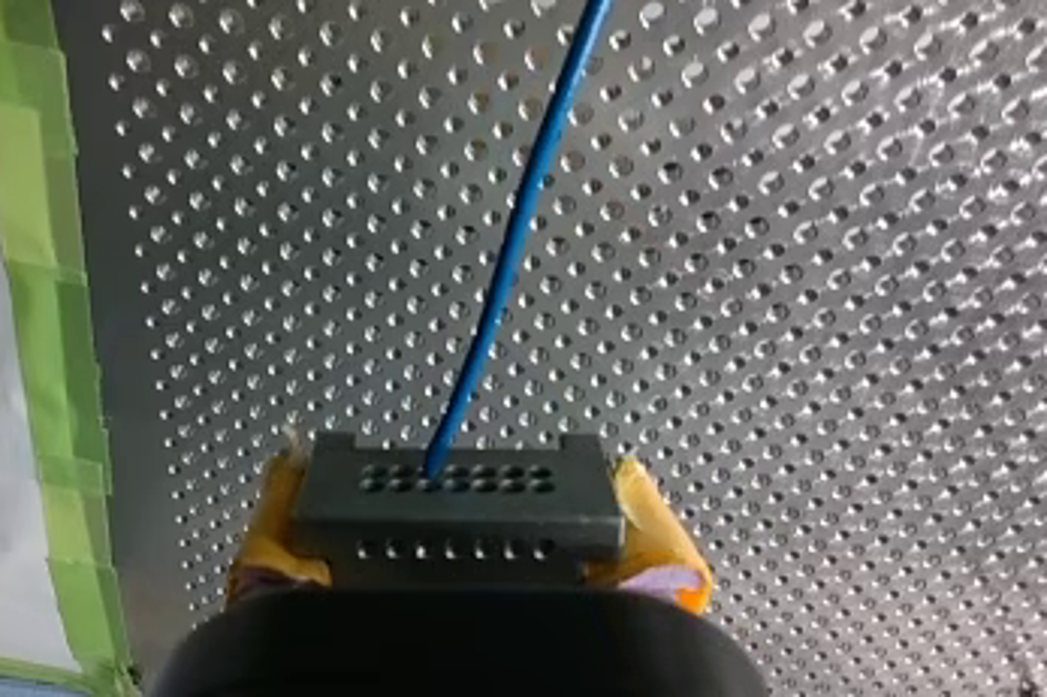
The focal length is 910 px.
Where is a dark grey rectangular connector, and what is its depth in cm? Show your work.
Position in the image: (514, 520)
Edges: (294, 509), (620, 509)
Apparent size = 620 - 294 = 326 px
Physical size: about 4.1 cm
Depth = focal length * physical size / apparent size = 910 * 4.1 / 326 = 11.4 cm
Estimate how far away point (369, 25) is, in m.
0.35
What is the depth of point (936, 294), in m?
0.39
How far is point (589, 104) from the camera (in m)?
0.36
